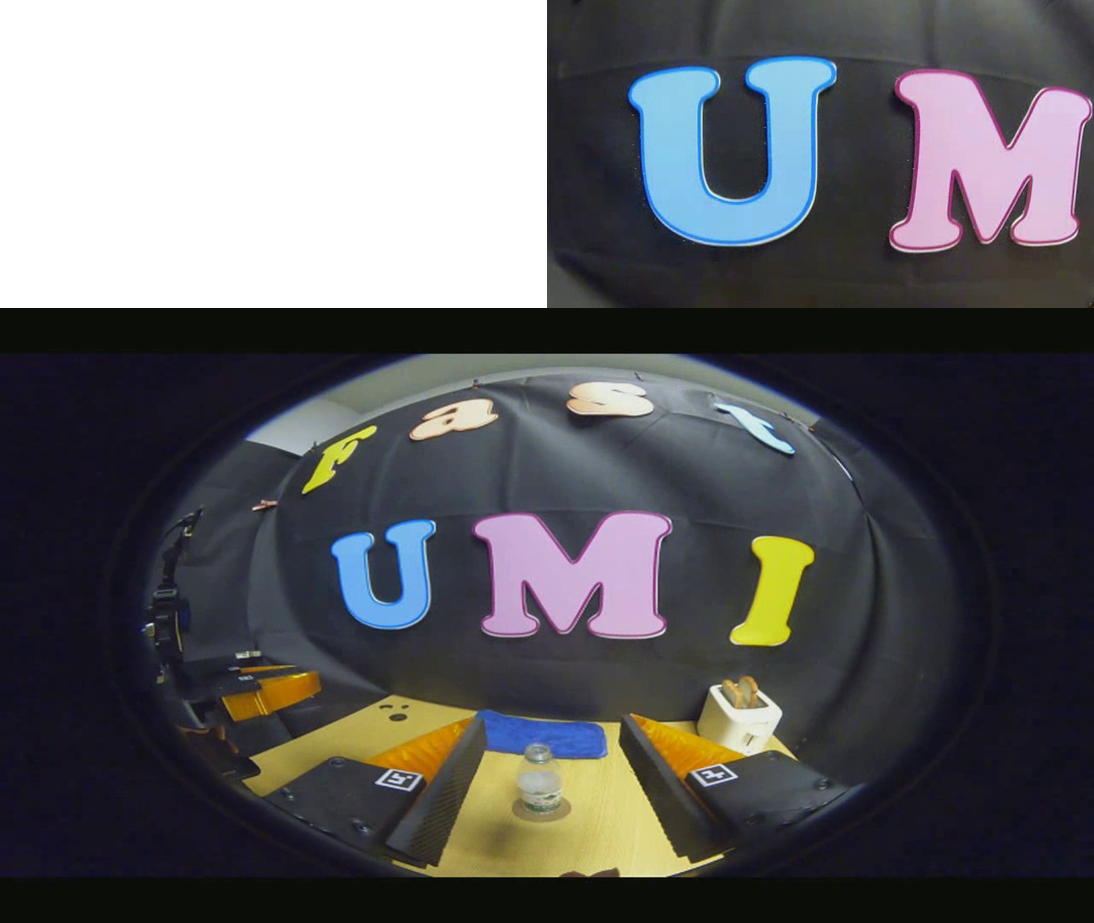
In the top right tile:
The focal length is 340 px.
> distance from camera to point (687, 146)?
48cm
> How far does the camera sit from point (984, 297)?
47cm
> Camera distance of point (654, 45)?
49cm
> What is the true 3D distance from point (654, 45) to point (984, 297)?
77cm
> Measure the straight-line distance from point (801, 198) to point (633, 231).
32cm
